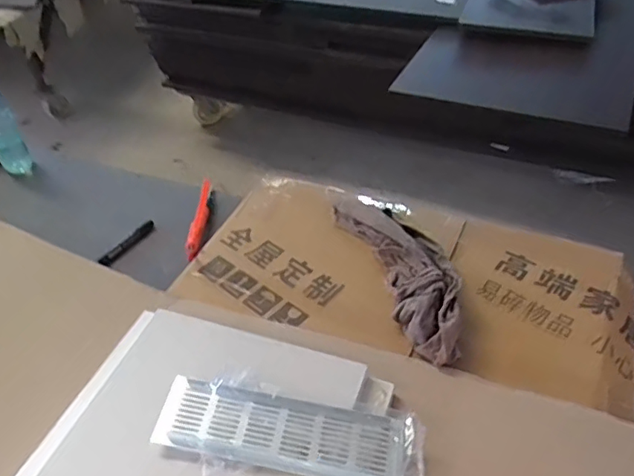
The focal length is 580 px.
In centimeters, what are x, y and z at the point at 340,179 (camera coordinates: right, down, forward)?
(10.2, -26.2, 259.4)

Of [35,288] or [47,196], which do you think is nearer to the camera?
[35,288]

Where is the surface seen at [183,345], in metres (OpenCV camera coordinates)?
(-0.162, 0.131, 0.691)

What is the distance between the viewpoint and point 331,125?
7.646ft

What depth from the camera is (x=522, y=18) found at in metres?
1.791

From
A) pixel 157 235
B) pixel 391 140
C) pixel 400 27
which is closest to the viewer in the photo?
pixel 157 235

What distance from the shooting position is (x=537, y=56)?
1.692 meters

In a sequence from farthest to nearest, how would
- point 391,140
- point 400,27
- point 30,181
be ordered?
point 391,140 > point 400,27 > point 30,181

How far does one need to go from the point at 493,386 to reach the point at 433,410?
0.081 meters

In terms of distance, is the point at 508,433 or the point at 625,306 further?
the point at 625,306

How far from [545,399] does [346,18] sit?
1590mm

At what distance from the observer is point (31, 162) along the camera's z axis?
117.6 centimetres

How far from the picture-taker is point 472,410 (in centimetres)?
64.6

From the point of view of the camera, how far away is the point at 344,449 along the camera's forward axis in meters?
0.570

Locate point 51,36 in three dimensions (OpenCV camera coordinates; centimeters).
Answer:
(-118.0, -89.8, 249.7)

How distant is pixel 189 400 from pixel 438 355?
0.290m

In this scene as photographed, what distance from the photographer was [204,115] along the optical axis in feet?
8.661

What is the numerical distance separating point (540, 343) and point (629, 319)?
137 millimetres

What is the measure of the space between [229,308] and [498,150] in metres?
1.407

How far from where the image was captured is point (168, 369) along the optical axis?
680 mm

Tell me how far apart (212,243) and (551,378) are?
498mm

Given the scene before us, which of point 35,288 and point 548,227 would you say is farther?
point 548,227

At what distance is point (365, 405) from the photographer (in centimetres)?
60.1
